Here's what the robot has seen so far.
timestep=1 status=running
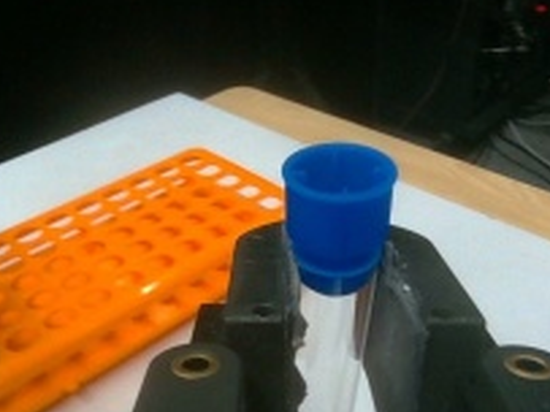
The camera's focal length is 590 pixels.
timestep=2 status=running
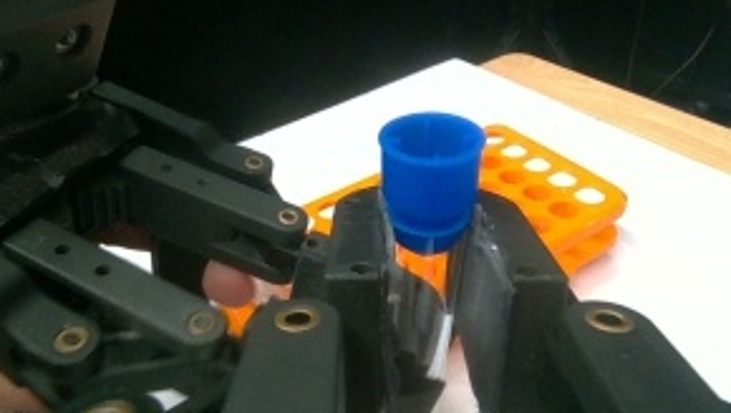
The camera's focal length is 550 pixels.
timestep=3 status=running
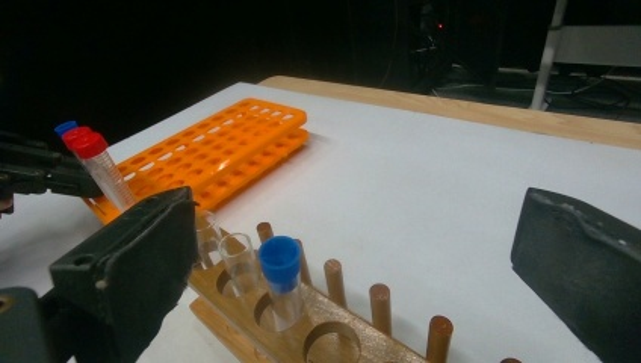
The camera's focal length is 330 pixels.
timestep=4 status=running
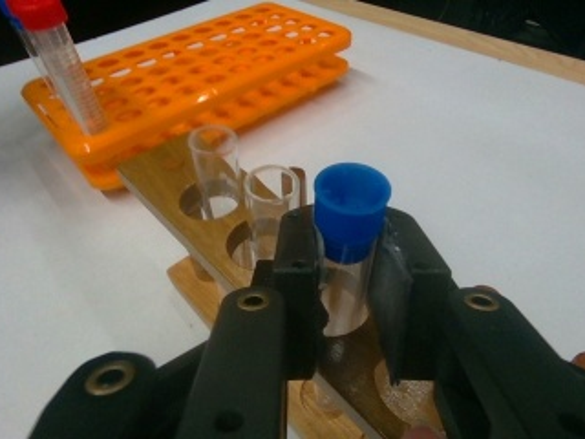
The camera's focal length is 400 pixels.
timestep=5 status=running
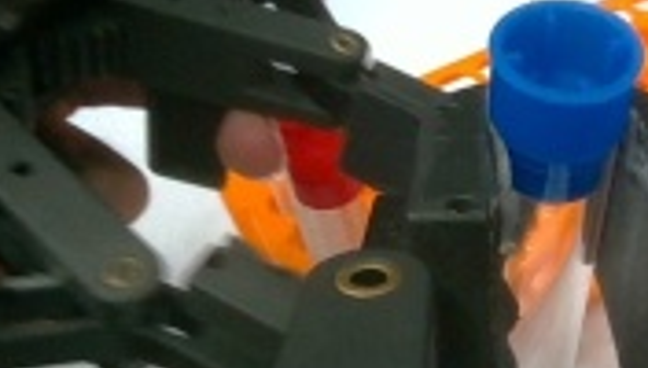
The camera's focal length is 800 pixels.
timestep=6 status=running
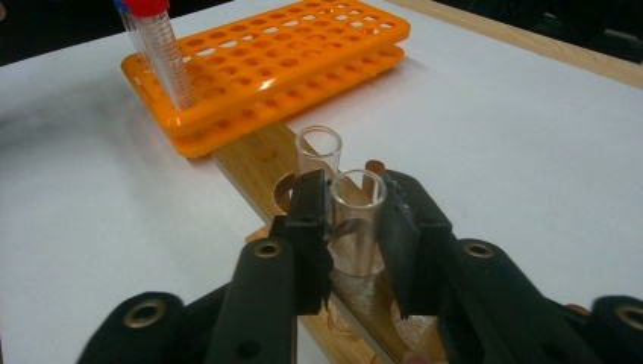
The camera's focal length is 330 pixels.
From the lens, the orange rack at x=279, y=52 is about 1 foot away.
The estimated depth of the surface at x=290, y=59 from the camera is 1 foot.
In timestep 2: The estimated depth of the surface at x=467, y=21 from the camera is 5 feet.
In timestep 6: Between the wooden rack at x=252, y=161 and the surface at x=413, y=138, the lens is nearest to the wooden rack at x=252, y=161.
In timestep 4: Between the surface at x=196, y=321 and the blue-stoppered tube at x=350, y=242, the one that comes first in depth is the blue-stoppered tube at x=350, y=242.
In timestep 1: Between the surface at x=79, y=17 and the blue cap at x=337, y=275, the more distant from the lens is the surface at x=79, y=17.
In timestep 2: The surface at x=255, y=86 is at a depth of 4 feet.
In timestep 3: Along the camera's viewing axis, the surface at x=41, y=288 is 1 foot out.
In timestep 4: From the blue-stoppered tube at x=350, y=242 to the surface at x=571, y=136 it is 1 foot.
